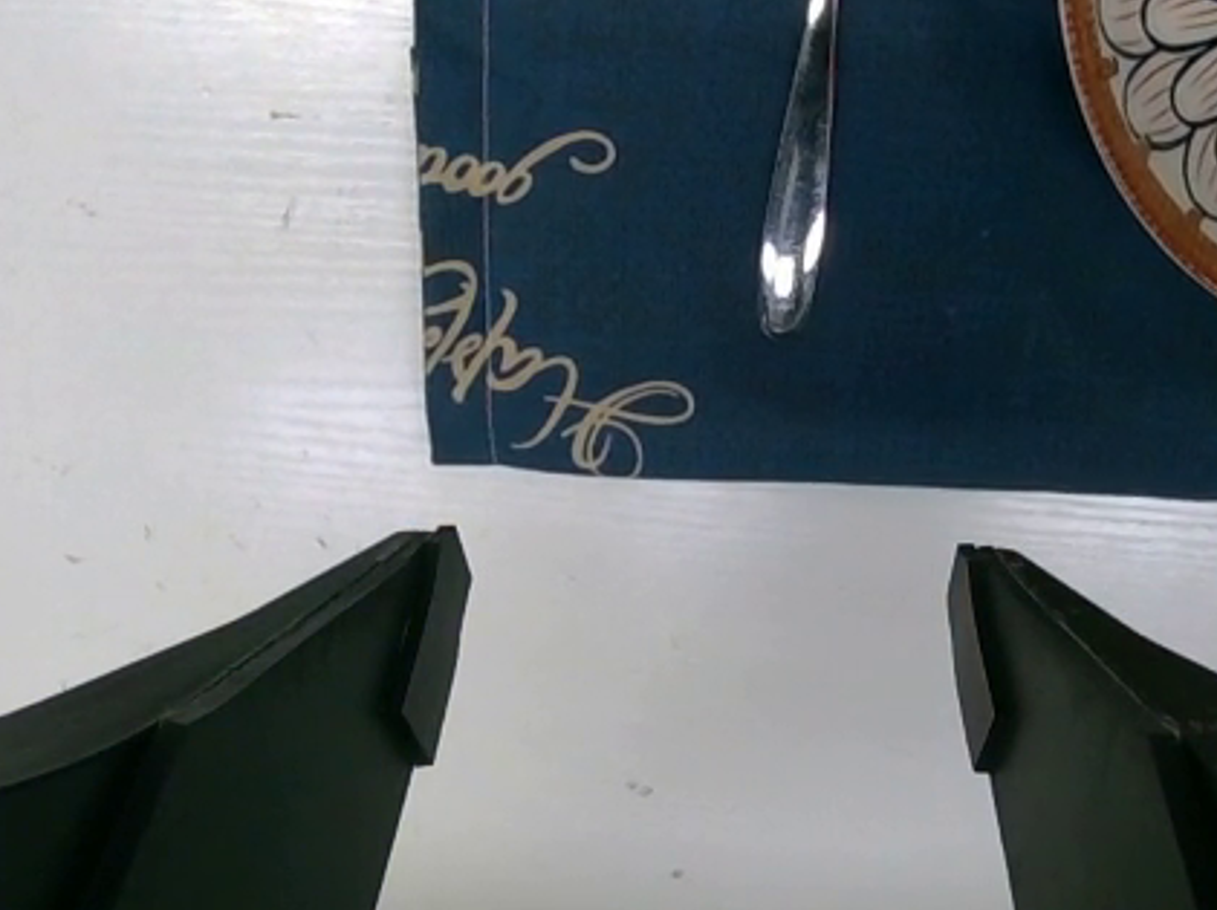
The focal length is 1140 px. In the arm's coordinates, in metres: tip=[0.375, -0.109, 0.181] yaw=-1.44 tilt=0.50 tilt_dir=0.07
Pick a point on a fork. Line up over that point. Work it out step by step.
Fork: pixel (787, 275)
Where the gripper would land: (704, 268)
Offset right in the picture ≈ 0.022 m
Offset up in the picture ≈ -0.002 m
Picture right, in the arm's axes = (cos(yaw), sin(yaw)) = (cos(-1.44), sin(-1.44)) = (0.130, -0.991)
Picture up, in the arm's axes = (-sin(yaw), cos(yaw)) = (0.991, 0.130)
Move = offset right × picture right + offset up × picture up = 0.022 × (0.130, -0.991) + (-0.002) × (0.991, 0.130) = (0.001, -0.022) m
Goal = tip + move = (0.375, -0.109) + (0.001, -0.022) = (0.376, -0.131) m
Distance to move = √(0.001² + (-0.022)²) = 0.022 m
Lined up to begin with (within 0.02 m)? 0.022 ≥ 0.02, so no
